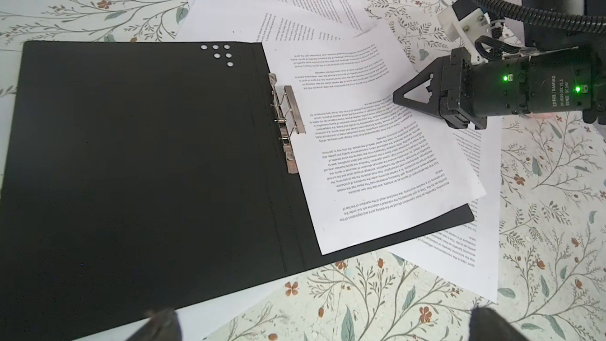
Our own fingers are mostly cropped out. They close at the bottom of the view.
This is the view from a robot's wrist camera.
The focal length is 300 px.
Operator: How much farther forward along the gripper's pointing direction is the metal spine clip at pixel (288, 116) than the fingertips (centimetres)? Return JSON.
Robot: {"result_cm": 31.2}
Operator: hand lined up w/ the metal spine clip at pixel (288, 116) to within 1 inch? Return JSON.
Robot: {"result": false}
